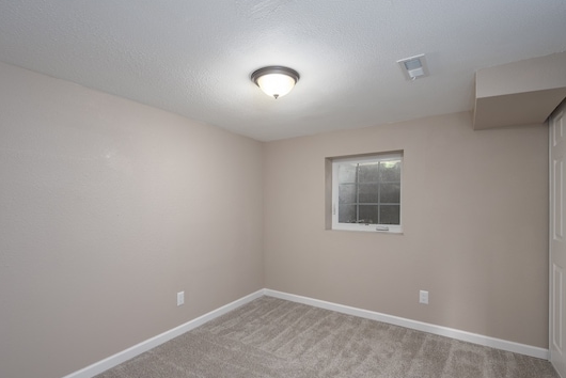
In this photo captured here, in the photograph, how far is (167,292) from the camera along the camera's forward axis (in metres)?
2.59

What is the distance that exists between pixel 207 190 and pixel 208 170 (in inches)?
9.1

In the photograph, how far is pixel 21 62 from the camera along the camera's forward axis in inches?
68.9

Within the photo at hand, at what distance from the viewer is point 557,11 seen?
53.5 inches

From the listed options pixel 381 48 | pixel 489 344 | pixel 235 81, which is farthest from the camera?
pixel 489 344

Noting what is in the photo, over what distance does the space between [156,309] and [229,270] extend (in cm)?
99

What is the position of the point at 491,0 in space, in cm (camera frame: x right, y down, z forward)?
(93, -84, 129)

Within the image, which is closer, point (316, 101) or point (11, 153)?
point (11, 153)

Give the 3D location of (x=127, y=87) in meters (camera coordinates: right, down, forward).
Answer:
(-1.21, -0.78, 2.14)

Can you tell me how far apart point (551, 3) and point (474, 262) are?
6.82 ft

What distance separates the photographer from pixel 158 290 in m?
2.52

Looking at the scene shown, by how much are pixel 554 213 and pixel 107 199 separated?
3599 mm

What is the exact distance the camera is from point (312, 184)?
3.56 meters

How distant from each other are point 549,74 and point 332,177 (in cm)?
218

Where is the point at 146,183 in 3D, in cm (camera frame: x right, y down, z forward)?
(-125, -5, 249)

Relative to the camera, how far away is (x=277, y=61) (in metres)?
1.79

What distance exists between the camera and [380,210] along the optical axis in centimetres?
326

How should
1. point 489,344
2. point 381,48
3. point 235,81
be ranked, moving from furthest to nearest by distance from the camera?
point 489,344 > point 235,81 > point 381,48

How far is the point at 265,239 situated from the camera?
12.9ft

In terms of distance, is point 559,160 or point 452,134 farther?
point 452,134

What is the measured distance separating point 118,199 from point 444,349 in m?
3.15

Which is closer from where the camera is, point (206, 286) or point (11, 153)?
point (11, 153)

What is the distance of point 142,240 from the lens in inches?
95.5
